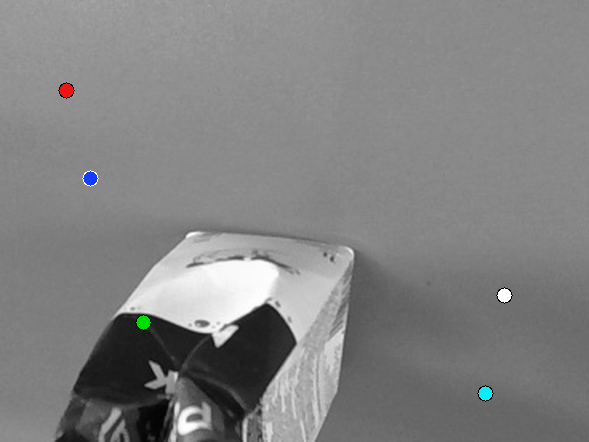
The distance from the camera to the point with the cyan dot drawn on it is 288 millimetres.
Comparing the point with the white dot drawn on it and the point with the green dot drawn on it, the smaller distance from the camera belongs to the point with the green dot drawn on it.
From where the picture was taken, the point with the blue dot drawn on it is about 289 millimetres away.
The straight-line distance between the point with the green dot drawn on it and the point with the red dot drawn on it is 170 millimetres.
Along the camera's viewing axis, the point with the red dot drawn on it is 283 millimetres out.
